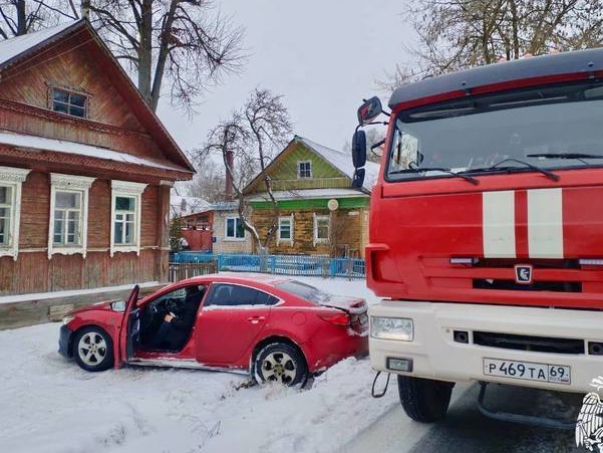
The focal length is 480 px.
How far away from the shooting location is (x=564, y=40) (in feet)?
42.9

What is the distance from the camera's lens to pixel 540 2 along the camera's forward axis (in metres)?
13.2

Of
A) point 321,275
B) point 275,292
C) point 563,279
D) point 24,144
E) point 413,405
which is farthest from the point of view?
point 321,275

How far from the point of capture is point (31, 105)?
11.1 metres

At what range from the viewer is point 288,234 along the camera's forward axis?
92.4 ft

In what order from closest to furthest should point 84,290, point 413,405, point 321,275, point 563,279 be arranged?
point 563,279
point 413,405
point 84,290
point 321,275

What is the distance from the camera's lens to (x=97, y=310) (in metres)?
6.96

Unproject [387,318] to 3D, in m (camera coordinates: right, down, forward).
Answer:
(0.63, 0.68, 3.52)

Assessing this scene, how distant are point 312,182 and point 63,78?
58.2ft

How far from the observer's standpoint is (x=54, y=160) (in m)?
10.4

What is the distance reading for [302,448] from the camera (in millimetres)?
3824

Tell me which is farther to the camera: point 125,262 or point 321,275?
point 321,275

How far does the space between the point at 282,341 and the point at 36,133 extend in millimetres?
8854

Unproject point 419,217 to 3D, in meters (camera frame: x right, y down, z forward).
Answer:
(0.86, -0.07, 3.45)

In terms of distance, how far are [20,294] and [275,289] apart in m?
7.50

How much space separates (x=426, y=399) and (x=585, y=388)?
5.36ft

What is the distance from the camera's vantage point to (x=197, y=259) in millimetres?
21503

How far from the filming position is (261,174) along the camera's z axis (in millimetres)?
28255

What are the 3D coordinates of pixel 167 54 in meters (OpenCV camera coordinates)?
(-6.03, -7.70, 21.49)

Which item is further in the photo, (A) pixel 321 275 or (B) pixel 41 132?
(A) pixel 321 275

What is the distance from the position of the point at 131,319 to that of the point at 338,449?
3791 millimetres

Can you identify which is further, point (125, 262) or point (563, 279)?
point (125, 262)

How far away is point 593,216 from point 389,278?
55.4 inches
